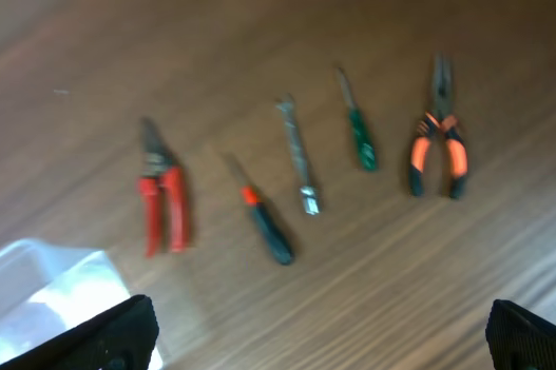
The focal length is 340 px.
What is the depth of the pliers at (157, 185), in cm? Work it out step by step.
Actual size ≈ 5.2 cm
Endpoints: (139, 188), (184, 183)
Size in the image = √((184 - 139)² + (188 - 183)²) = 45 px
Depth = focal length × actual size / size in the image = 340 × 5.2 / 45 = 39.3 cm
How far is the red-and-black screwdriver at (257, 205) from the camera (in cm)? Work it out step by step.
Actual size ≈ 14.6 cm
Endpoints: (231, 155), (288, 264)
Size in the image = √((288 - 231)² + (264 - 155)²) = 123 px
Depth = focal length × actual size / size in the image = 340 × 14.6 / 123 = 40.4 cm
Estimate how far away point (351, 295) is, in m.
0.370
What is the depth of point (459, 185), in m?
0.365
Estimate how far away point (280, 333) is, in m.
0.371
